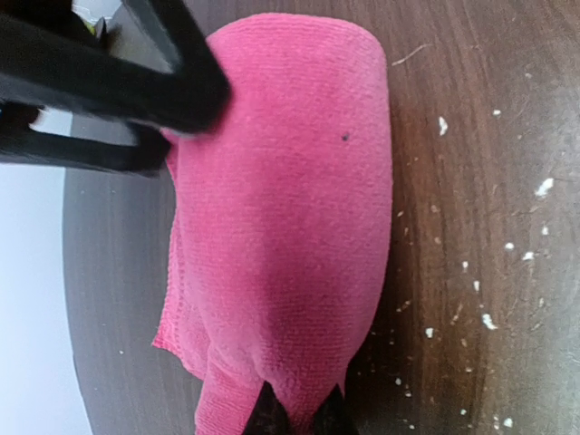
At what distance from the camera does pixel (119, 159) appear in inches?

About 3.8 inches

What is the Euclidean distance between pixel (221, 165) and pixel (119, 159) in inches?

About 2.2 inches

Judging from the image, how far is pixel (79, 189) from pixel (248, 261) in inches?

About 16.5 inches

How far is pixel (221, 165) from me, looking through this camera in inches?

About 2.8 inches

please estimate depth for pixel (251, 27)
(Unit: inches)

About 2.5 inches

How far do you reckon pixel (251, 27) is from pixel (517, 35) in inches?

About 3.7 inches

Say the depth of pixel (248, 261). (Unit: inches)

About 2.8 inches

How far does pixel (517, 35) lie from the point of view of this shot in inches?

About 3.0 inches

